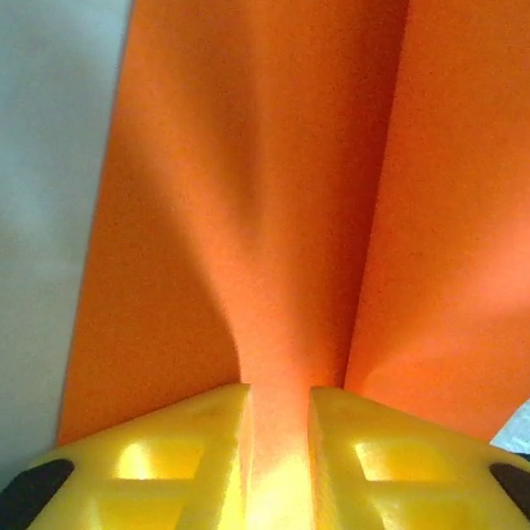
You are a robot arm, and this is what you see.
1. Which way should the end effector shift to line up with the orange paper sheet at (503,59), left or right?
right
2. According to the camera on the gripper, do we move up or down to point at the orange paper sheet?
up
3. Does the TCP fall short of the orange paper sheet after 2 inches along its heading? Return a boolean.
False
